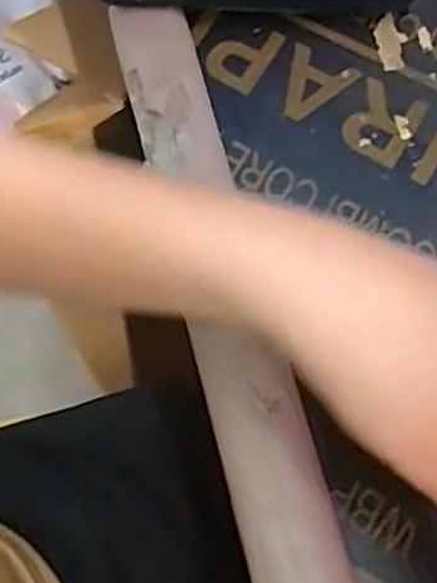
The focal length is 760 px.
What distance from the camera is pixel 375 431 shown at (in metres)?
0.21

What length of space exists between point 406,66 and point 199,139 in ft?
0.33

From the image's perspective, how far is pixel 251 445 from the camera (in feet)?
0.91

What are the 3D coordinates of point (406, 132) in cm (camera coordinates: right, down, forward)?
(8.0, -6.8, 32.4)

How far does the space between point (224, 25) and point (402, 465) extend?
214mm

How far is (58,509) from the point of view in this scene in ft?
1.44

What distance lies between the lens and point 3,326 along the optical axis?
1.05 metres

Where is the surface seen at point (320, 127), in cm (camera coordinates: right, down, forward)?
(4.4, -7.1, 32.6)

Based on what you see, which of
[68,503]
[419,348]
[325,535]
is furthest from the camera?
[68,503]

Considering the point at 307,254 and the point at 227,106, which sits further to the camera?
the point at 227,106

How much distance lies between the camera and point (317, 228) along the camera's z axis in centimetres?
22.4

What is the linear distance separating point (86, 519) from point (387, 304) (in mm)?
293

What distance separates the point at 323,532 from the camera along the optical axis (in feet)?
0.87

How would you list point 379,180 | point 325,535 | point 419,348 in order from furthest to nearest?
point 379,180
point 325,535
point 419,348

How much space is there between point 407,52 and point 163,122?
0.382ft

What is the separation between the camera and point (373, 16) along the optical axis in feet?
1.12

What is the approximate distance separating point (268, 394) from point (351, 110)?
13.3 centimetres

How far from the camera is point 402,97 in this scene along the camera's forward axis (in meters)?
0.33

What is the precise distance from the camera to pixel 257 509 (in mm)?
272

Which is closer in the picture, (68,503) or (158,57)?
(158,57)

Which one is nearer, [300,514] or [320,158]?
[300,514]

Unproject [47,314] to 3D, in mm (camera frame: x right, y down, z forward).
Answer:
(-242, 32, 1062)

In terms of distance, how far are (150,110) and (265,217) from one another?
114 mm
